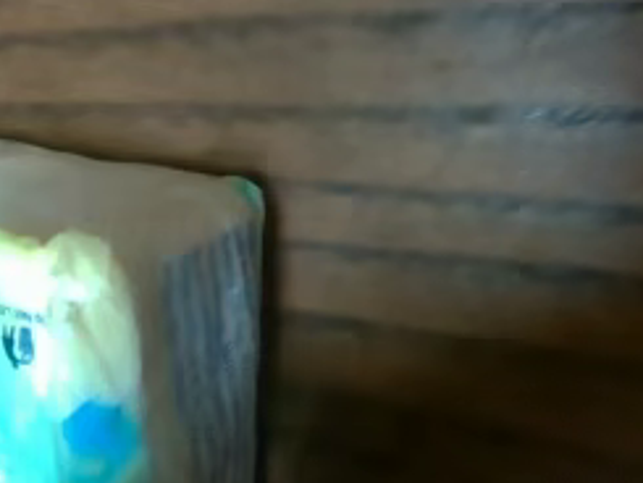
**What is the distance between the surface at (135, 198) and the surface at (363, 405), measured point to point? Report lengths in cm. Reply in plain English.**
My estimate is 3.3 cm.

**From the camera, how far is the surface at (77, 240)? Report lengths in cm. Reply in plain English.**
It's 6.7 cm away.

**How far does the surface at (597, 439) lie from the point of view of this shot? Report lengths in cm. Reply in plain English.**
It's about 8.4 cm away.

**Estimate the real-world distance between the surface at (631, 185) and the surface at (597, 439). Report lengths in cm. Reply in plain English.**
Best guess: 2.4 cm.

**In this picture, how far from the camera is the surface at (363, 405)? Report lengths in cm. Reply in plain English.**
Estimated at 9.2 cm.

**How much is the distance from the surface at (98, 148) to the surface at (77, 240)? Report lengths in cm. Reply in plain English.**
3.0 cm or so.

